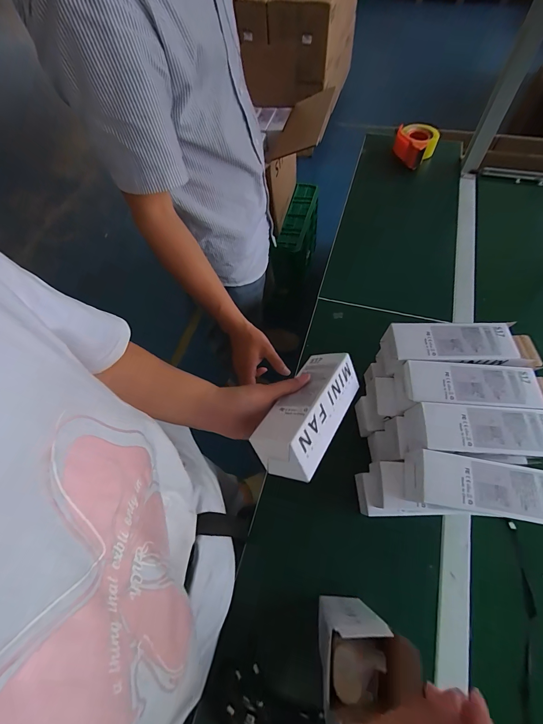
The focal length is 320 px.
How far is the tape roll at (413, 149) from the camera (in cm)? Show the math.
Edge pixels: (393, 143), (438, 143)
Real span ≈ 13.6 cm
Span in the image = 438 - 393 = 45 px
Depth = focal length × real span / span in the image = 320 × 13.6 / 45 = 96.7 cm
